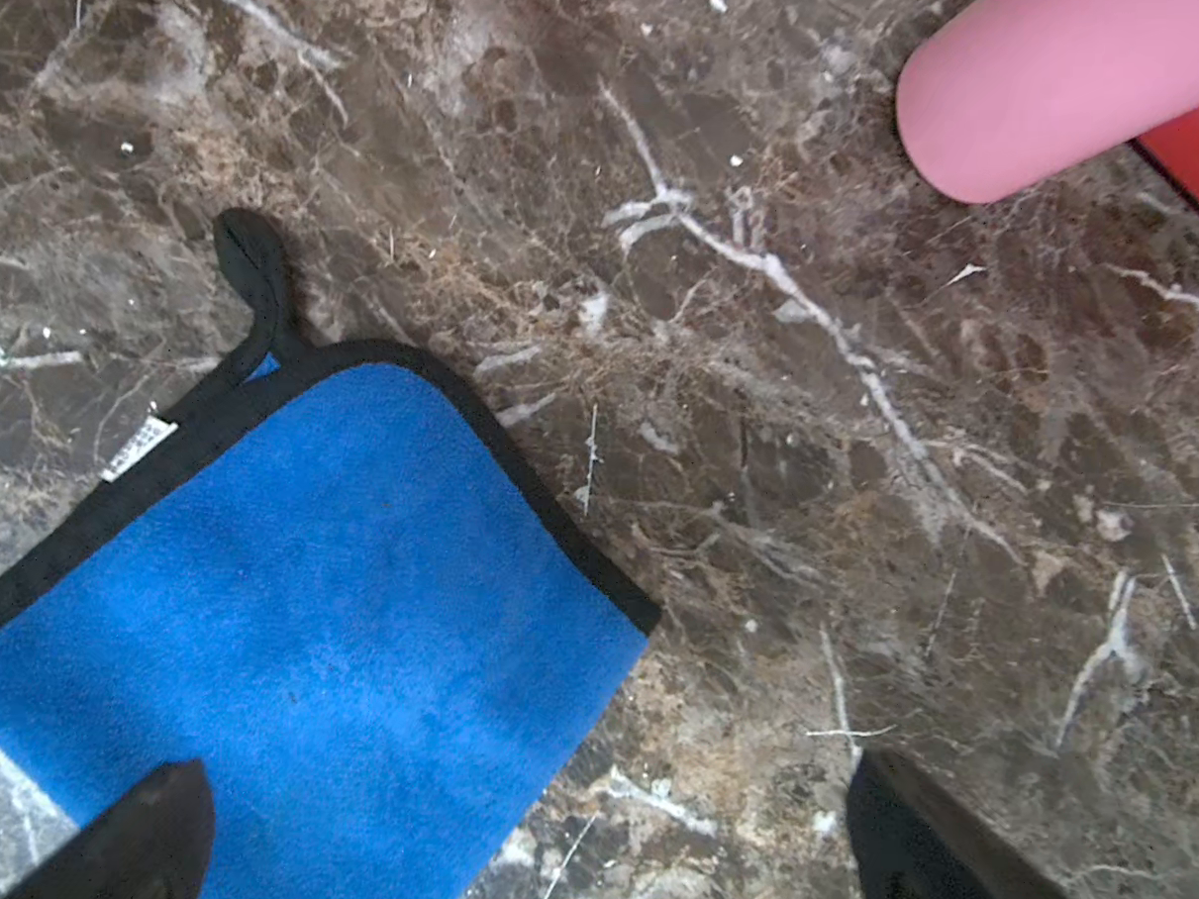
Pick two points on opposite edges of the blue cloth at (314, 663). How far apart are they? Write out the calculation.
Physical span ≈ 15.2 cm
Endpoints: (98, 487), (515, 826)
Span in pixels = √((515 − 98)² + (826 − 487)²) = 537 px
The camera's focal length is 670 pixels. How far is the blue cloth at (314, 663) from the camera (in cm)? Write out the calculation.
Depth = focal length × physical span / span in pixels = 670 × 15.2 / 537 = 19.0 cm
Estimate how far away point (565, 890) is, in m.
0.22
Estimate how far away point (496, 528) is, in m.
0.21
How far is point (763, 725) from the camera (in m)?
0.23
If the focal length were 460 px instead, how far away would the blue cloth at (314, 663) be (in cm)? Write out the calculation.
Depth = focal length × physical span / span in pixels = 460 × 15.2 / 537 = 13.0 cm
